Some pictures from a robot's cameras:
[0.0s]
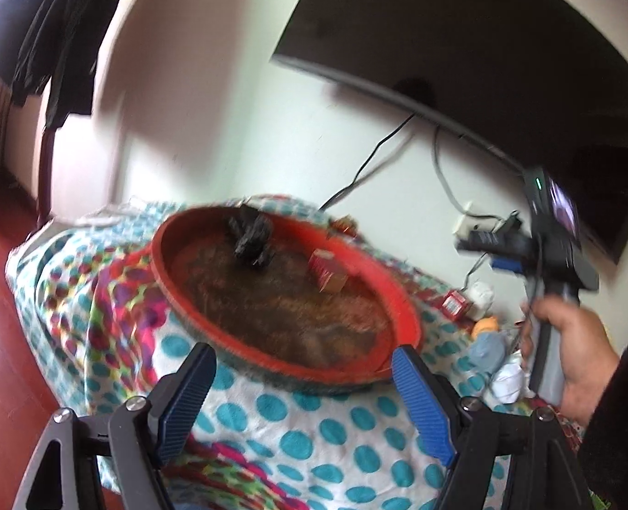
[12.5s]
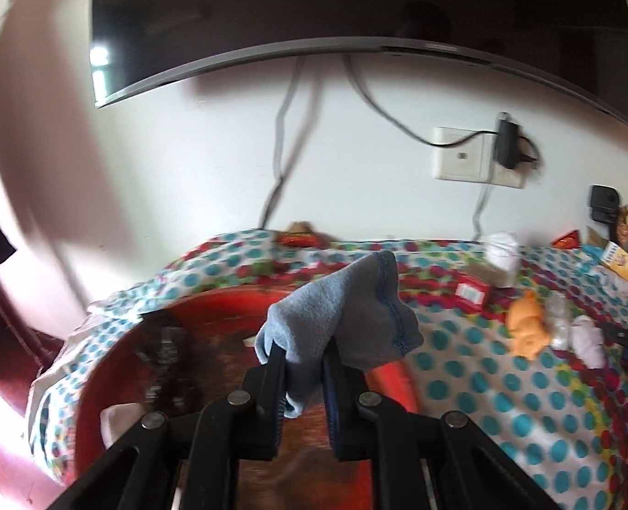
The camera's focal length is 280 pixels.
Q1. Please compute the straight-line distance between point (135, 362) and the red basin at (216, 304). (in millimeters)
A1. 129 mm

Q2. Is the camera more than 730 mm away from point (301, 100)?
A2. no

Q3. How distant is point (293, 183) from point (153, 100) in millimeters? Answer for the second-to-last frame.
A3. 540 mm

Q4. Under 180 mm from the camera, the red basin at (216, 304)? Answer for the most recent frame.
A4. no

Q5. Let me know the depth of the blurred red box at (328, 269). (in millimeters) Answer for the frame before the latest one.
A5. 376 mm

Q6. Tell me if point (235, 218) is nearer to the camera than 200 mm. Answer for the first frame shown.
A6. no

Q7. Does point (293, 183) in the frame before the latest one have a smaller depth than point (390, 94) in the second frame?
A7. no

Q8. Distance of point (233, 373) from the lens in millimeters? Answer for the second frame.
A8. 275 mm

